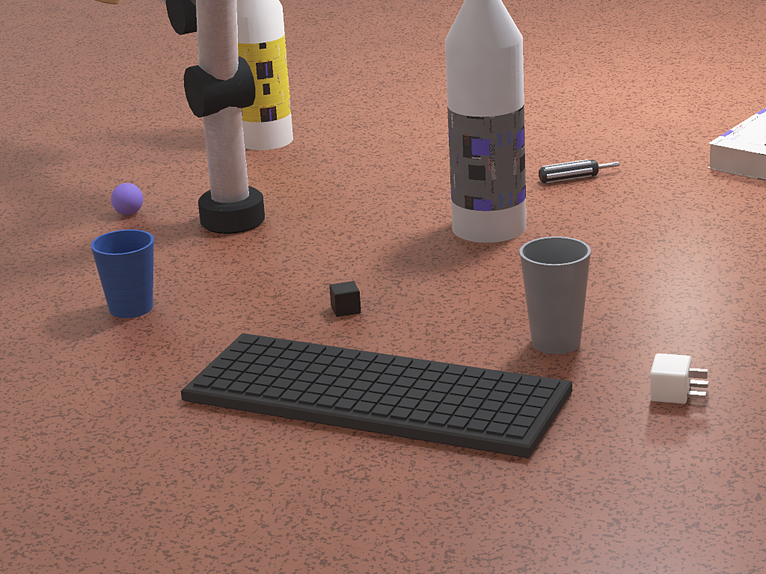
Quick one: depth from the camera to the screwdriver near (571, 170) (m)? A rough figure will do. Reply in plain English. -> Seen from the camera, the screwdriver near (571, 170) lies at a depth of 2.1 m.
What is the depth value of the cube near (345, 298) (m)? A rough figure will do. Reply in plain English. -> The distance between the camera and the cube near (345, 298) comes out to 1.8 m.
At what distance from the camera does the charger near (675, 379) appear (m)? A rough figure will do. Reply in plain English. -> The distance between the camera and the charger near (675, 379) comes out to 1.6 m.
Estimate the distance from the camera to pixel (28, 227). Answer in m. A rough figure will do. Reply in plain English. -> The distance between the camera and pixel (28, 227) comes out to 2.1 m.
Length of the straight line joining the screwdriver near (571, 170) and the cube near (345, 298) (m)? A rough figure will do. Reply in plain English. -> The vector from the screwdriver near (571, 170) to the cube near (345, 298) has a length of 0.5 m.
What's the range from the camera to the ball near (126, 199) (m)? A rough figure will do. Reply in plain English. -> The scene depth at the ball near (126, 199) is 2.1 m.
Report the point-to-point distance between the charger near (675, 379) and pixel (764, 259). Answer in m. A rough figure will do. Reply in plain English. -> The Euclidean distance from the charger near (675, 379) to pixel (764, 259) measures 0.4 m.
